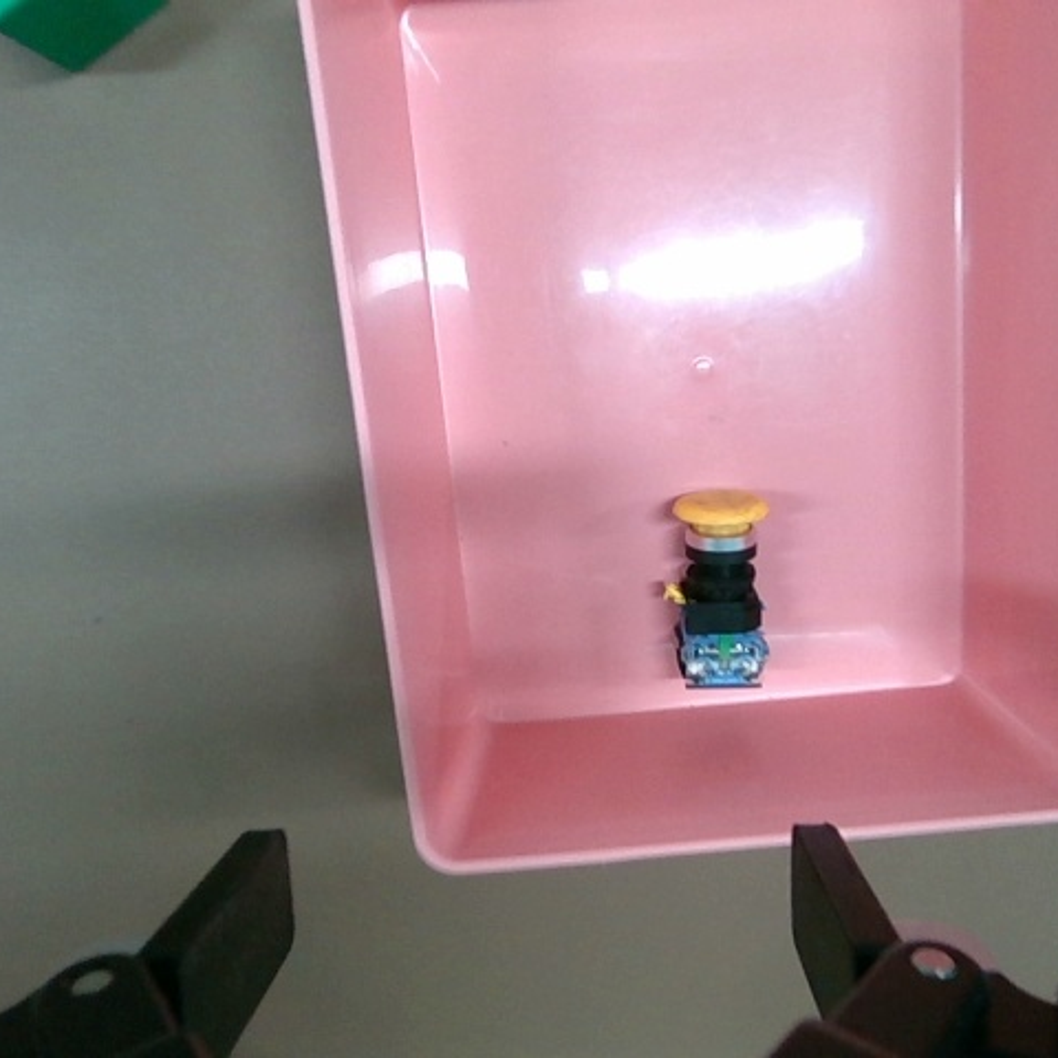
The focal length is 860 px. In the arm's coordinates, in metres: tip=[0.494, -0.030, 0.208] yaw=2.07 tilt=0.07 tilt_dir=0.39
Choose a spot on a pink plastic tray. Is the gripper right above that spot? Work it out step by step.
Pink plastic tray: pixel (801, 252)
Where the gripper would land: (572, 577)
Gap right in the image ≈ 0.095 m
Gap up in the image ≈ 0.136 m
Image right, in the arm's axes = (cos(yaw), sin(yaw)) = (cos(2.07), sin(2.07)) = (-0.479, 0.878)
Image up, in the arm's axes = (-sin(yaw), cos(yaw)) = (-0.878, -0.479)
Move = gap right × image right + gap up × image up = 0.095 × (-0.479, 0.878) + 0.136 × (-0.878, -0.479) = (-0.165, 0.018) m
Goal = tip + move = (0.494, -0.030) + (-0.165, 0.018) = (0.329, -0.012) m
Distance to move = √((-0.165)² + 0.018²) = 0.166 m
Lined up (within 0.02 m)? 0.166 ≥ 0.02, so no
